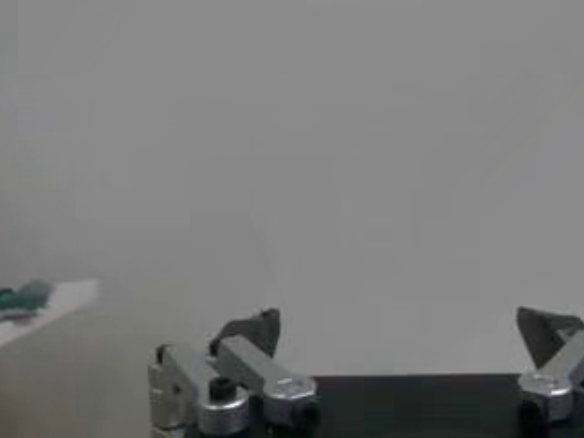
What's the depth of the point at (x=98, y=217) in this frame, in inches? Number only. 30.7
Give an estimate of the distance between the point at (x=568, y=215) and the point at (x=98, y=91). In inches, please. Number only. 22.9
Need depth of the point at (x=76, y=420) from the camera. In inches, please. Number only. 32.6
